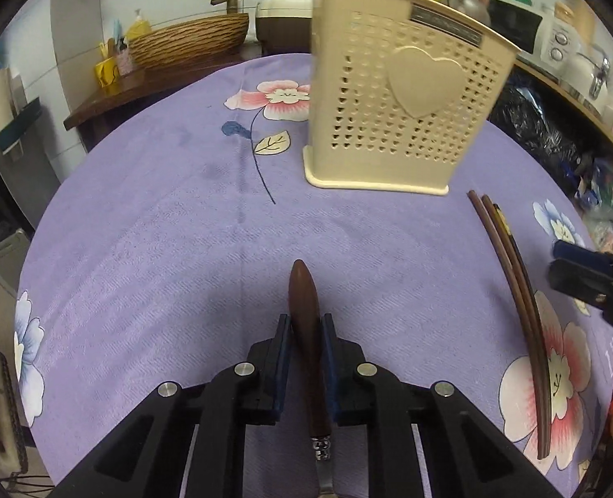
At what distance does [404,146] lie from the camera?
0.163 metres

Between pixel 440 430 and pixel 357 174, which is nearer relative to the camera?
pixel 440 430

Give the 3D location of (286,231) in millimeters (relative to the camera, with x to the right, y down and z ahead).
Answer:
(-13, -11, 163)

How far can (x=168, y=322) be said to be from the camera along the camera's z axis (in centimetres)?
12.0

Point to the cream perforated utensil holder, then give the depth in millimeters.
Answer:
(395, 101), 134 millimeters

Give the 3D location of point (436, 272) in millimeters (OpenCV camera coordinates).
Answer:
(88, 15, 154)

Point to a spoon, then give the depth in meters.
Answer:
(305, 311), 0.122 meters

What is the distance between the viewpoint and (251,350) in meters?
0.093

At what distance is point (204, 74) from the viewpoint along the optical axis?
49.0cm

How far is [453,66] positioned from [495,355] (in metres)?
0.185

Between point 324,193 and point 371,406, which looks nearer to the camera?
point 371,406

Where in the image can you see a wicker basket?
(190, 39)

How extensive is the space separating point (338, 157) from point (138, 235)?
0.509 feet

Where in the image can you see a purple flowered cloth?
(161, 228)

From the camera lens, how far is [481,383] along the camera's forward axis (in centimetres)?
10.9

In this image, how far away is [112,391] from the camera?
9.1cm

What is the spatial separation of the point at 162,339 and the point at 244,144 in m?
0.182

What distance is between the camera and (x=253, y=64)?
35.9 cm

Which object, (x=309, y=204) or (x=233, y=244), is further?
(x=309, y=204)

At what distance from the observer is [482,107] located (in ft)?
0.418

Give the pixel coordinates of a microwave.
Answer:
[518, 19]

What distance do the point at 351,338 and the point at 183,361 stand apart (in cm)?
8.9
